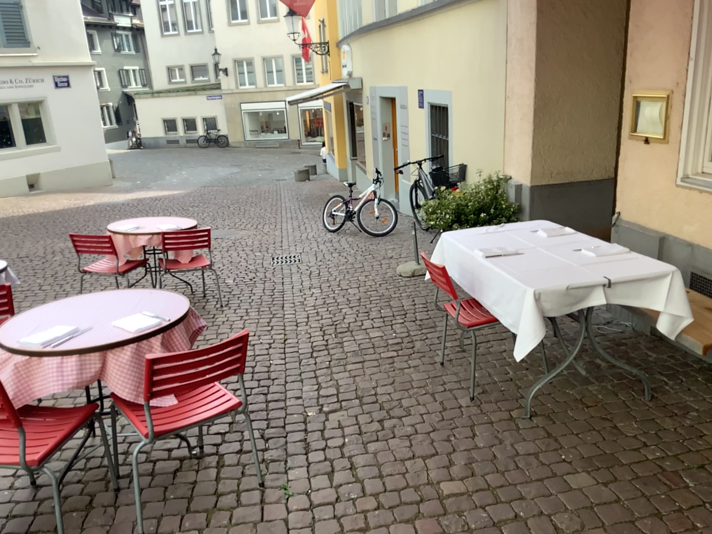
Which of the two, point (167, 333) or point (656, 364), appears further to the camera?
point (656, 364)

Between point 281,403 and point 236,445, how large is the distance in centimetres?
51

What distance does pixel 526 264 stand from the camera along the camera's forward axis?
3.05 metres

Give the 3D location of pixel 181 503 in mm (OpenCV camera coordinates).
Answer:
(-715, 998, 2490)

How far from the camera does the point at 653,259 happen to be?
357 cm

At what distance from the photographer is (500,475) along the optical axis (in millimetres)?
2510

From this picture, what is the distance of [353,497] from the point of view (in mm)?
2465

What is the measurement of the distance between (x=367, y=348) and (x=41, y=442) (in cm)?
229

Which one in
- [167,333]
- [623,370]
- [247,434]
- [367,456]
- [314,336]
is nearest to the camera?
[167,333]

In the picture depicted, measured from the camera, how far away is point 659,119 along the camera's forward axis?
3680mm

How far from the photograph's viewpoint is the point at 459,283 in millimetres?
3686

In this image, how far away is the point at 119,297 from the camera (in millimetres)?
2969

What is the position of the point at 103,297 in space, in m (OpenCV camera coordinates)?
(-1.24, 0.15, 2.96)

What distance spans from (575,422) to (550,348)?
0.62 metres

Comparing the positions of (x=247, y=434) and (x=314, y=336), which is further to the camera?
(x=314, y=336)

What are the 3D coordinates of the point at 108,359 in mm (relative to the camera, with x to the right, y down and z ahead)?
(-975, 370, 2379)

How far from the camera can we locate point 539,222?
399 cm

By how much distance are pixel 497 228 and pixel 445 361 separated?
0.96 metres

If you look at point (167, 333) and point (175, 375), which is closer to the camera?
point (175, 375)

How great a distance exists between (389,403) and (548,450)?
94 centimetres

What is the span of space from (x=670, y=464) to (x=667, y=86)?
2.29 metres

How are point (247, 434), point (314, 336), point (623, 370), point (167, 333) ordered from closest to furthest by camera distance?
1. point (167, 333)
2. point (247, 434)
3. point (623, 370)
4. point (314, 336)

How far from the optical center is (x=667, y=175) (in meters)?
3.65
